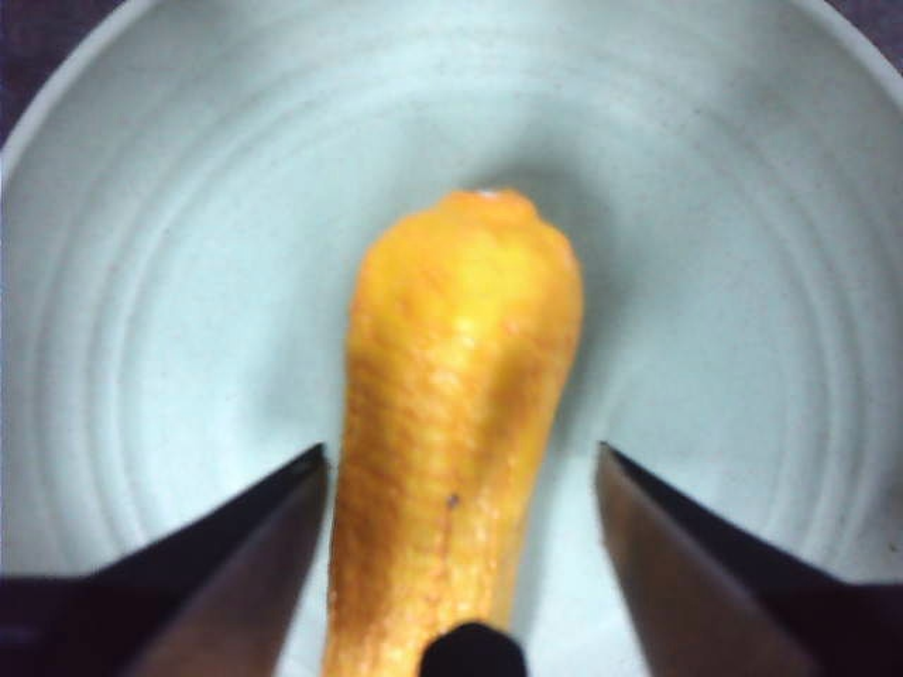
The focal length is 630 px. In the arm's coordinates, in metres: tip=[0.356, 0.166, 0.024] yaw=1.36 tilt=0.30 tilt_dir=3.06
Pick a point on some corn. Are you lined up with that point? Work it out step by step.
Corn: at (460, 439)
Where the gripper would land: (462, 459)
Offset right in the image ≈ 0.001 m
Offset up in the image ≈ 0.011 m
Image right, in the arm's axes = (cos(yaw), sin(yaw)) = (cos(1.36), sin(1.36)) = (0.209, 0.978)
Image up, in the arm's axes = (-sin(yaw), cos(yaw)) = (-0.978, 0.209)
Move = offset right × image right + offset up × image up = 0.001 × (0.209, 0.978) + 0.011 × (-0.978, 0.209) = (-0.011, 0.003) m
Target = tip + move = (0.356, 0.166) + (-0.011, 0.003) = (0.345, 0.169) m
Length of the move = √((-0.011)² + 0.003²) = 0.011 m
Lined up (within 0.02 m)? 0.011 < 0.02, so yes
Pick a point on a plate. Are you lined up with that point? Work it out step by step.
Plate: at (141, 282)
Where the gripper would land: (462, 459)
Offset right in the image ≈ -0.069 m
Offset up in the image ≈ 0.036 m
Image right, in the arm's axes = (cos(yaw), sin(yaw)) = (cos(1.36), sin(1.36)) = (0.209, 0.978)
Image up, in the arm's axes = (-sin(yaw), cos(yaw)) = (-0.978, 0.209)
Move = offset right × image right + offset up × image up = -0.069 × (0.209, 0.978) + 0.036 × (-0.978, 0.209) = (-0.050, -0.060) m
Target = tip + move = (0.356, 0.166) + (-0.050, -0.060) = (0.306, 0.106) m
Length of the move = √((-0.050)² + (-0.060)²) = 0.078 m
Lined up (within 0.02 m)? 0.078 ≥ 0.02, so no
